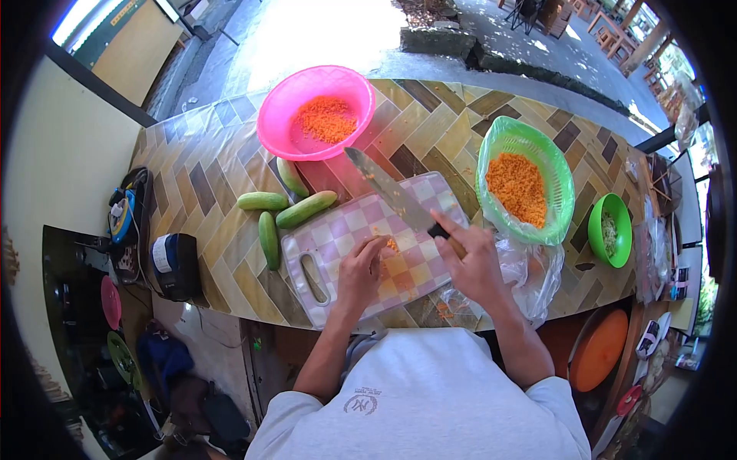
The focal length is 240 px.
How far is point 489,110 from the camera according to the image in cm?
49.6

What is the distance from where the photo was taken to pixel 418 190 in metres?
0.451

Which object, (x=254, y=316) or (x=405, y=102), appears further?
(x=405, y=102)

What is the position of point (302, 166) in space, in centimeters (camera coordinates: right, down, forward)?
(-13.9, -12.5, 49.6)

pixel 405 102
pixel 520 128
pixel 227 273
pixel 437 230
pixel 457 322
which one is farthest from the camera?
pixel 405 102

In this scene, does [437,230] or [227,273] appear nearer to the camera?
[437,230]

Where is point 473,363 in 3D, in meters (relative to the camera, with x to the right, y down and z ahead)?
(0.153, 0.201, 0.269)

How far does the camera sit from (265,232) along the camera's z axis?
44.1 centimetres

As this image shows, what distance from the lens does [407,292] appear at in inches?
16.86

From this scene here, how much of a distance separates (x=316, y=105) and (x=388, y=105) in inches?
6.86

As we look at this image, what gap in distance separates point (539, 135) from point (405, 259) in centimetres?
37.7

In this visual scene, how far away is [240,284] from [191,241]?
176mm

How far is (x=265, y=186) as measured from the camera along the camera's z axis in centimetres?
49.6

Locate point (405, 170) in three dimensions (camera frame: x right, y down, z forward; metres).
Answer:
(0.083, -0.111, 0.483)

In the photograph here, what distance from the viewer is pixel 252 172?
0.508 m

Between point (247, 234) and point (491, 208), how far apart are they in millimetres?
487

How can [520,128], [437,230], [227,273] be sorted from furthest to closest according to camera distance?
1. [227,273]
2. [520,128]
3. [437,230]

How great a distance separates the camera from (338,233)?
17.89 inches

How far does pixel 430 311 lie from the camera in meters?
0.427

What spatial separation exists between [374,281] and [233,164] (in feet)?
1.466

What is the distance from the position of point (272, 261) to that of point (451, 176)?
0.407 meters

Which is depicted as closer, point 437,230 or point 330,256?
point 437,230

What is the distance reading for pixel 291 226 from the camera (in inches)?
18.15
